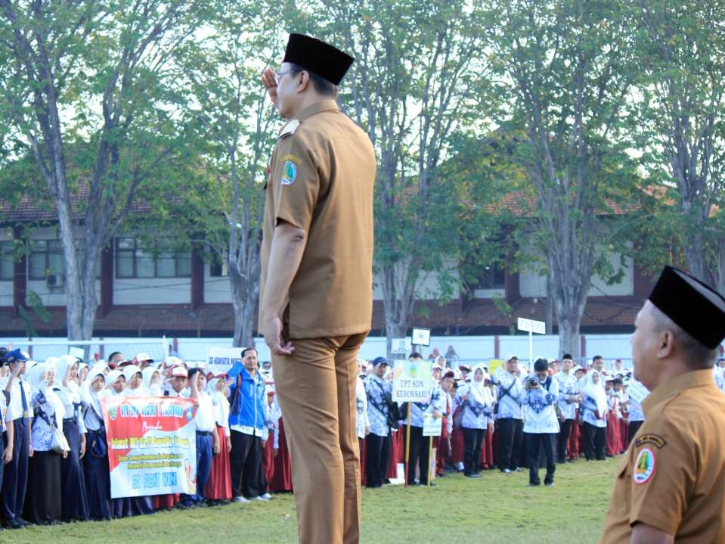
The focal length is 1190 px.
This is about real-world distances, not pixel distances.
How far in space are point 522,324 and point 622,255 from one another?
1591 cm

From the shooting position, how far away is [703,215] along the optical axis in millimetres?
34741

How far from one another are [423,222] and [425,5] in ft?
22.2

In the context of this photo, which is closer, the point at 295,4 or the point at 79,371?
the point at 79,371

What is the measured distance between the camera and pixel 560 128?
34.4m

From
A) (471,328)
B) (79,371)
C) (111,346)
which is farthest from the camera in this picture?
(471,328)

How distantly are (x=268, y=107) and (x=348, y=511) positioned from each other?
32735 millimetres

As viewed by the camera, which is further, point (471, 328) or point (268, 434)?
point (471, 328)

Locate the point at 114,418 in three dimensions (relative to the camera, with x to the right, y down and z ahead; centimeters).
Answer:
(-313, 185, 1495)

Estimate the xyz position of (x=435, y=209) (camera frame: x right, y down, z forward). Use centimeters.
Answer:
(223, -193, 3651)

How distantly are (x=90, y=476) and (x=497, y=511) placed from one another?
5.13m

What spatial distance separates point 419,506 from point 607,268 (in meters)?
22.1

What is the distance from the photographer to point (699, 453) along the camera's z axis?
328cm

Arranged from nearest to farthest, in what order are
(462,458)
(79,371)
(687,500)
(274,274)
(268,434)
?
(687,500) → (274,274) → (79,371) → (268,434) → (462,458)

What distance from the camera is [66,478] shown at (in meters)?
14.4

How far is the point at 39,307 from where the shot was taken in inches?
1932

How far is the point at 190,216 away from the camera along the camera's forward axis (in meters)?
45.1

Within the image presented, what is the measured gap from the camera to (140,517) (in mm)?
14838

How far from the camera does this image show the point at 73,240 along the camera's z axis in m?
38.2

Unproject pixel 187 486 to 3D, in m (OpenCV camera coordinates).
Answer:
(-2.32, 2.86, 15.78)

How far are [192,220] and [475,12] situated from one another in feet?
57.6

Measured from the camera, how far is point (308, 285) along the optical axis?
461 cm

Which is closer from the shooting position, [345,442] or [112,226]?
[345,442]
